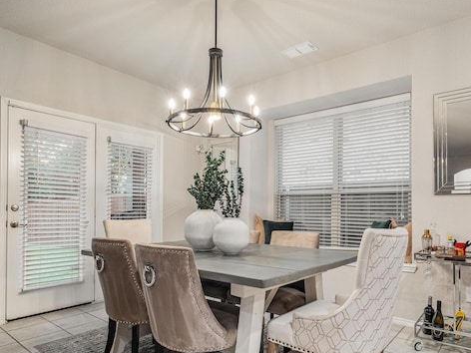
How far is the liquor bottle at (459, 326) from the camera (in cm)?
264.3
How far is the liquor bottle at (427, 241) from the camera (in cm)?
279.7
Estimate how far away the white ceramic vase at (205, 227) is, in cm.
234.2
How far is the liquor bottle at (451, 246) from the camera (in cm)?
271.1
